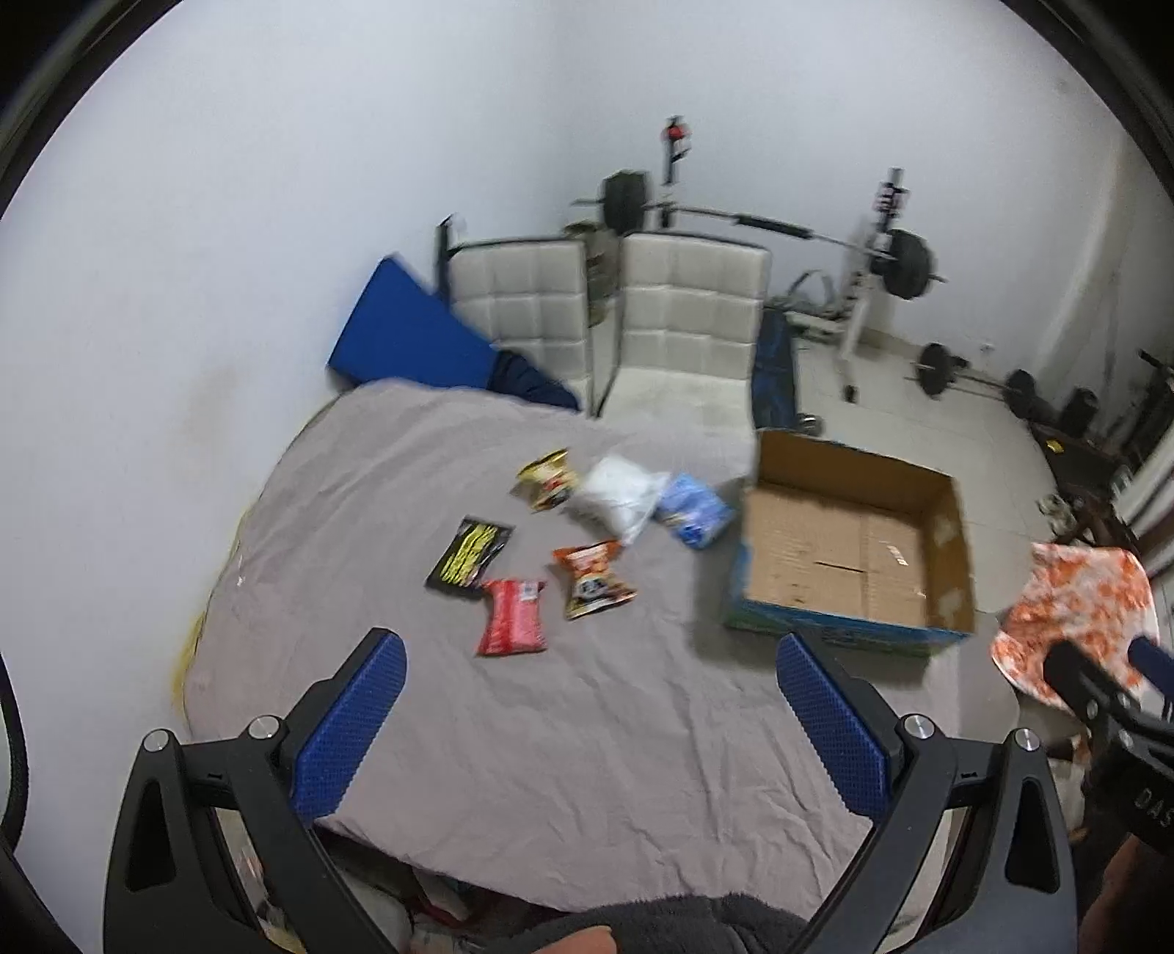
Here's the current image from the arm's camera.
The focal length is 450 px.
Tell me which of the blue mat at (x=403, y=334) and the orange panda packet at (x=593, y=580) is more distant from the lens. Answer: blue mat
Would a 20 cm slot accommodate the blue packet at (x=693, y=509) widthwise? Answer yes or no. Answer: yes
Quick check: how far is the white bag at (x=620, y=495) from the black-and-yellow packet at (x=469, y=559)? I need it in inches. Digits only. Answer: 8
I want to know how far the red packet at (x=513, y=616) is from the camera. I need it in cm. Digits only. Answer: 50
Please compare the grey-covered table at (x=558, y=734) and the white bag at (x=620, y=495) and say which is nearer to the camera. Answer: grey-covered table
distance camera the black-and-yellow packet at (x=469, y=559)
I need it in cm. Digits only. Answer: 56
